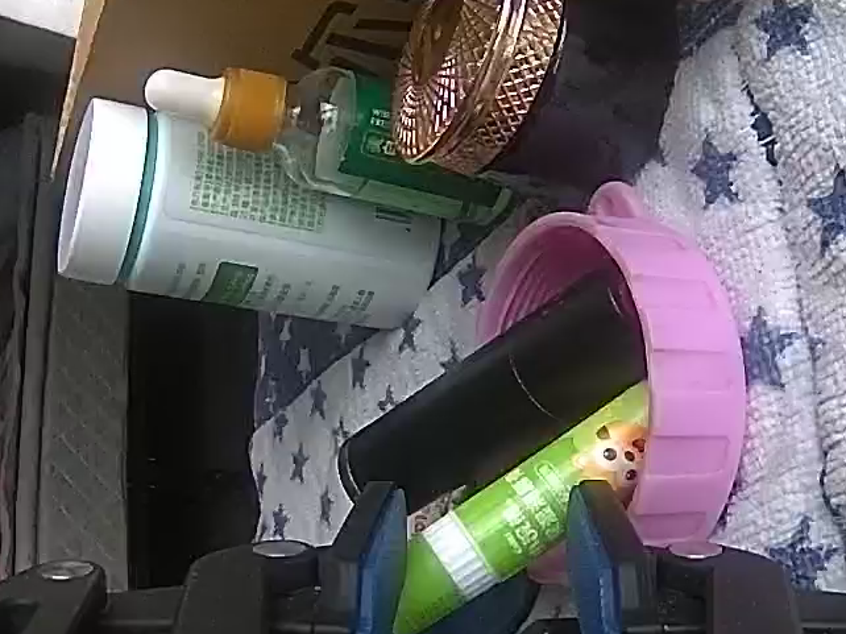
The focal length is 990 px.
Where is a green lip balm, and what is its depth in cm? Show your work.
Pixel: (513, 517)
Edge pixels: (499, 479), (546, 548)
Size in pixels = √((546 − 499)² + (548 − 479)²) = 83 px
Real size ≈ 1.4 cm
Depth = focal length × real size ÷ size in pixels = 990 × 1.4 ÷ 83 = 16.7 cm
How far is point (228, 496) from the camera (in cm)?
195.1
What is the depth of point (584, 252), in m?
0.193
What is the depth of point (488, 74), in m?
0.184
